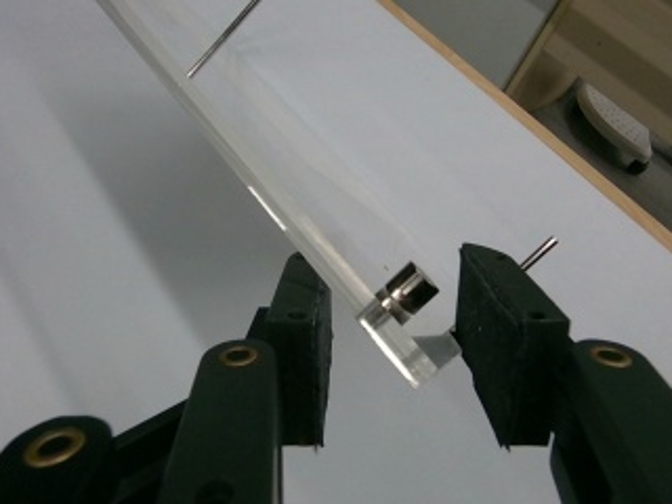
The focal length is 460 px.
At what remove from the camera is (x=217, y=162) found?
12.43 inches

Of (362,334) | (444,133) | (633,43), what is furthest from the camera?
(633,43)

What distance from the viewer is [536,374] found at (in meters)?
0.073

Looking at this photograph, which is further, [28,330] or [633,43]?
[633,43]

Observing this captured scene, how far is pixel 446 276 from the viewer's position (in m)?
0.310

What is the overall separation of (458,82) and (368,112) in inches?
5.38

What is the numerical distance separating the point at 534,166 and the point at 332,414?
1.014 feet

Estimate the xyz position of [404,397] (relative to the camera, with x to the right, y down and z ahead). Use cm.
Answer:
(3.7, 7.9, 24.7)

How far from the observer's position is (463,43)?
59.28 inches

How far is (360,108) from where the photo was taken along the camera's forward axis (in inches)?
15.80

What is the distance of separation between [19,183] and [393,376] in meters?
0.239

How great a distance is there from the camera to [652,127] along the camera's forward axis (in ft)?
4.015

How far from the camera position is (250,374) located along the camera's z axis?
6.5cm

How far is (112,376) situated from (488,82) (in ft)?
1.635

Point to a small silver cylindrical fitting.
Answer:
[410, 290]

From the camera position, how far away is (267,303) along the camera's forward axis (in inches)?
10.21

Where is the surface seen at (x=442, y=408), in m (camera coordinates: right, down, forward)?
(0.058, 0.086, 0.248)

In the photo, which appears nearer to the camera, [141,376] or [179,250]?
[141,376]
